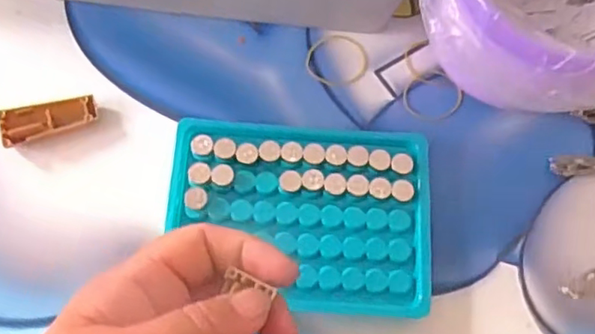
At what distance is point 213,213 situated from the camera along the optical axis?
0.299 m

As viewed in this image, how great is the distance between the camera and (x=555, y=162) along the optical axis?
0.323 meters

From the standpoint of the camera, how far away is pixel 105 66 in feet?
1.089

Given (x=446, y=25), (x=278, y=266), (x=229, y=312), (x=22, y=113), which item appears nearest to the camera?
(x=229, y=312)

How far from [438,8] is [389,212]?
104 millimetres

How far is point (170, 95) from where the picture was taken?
0.327m

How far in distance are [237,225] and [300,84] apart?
0.091m

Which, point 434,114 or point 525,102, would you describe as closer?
point 525,102

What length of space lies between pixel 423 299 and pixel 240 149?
0.388 ft

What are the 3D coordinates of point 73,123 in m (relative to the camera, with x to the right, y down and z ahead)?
(-0.120, -0.023, 0.315)

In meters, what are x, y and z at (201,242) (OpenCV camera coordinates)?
(-0.038, 0.030, 0.232)

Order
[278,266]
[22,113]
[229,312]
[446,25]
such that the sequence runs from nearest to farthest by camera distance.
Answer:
[229,312], [278,266], [446,25], [22,113]

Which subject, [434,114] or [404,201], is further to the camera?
[434,114]

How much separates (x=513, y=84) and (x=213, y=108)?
6.13 inches

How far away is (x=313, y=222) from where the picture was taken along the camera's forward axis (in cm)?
30.2

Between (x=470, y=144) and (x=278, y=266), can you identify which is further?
(x=470, y=144)

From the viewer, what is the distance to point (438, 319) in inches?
11.76

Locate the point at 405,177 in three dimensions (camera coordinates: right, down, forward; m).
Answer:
(0.056, 0.006, 0.307)

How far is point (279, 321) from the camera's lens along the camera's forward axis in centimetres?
22.4

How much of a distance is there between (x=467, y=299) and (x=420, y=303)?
3.0 cm

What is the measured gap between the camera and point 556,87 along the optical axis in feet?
0.888

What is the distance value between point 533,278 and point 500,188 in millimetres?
50

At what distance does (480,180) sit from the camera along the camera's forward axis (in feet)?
1.062
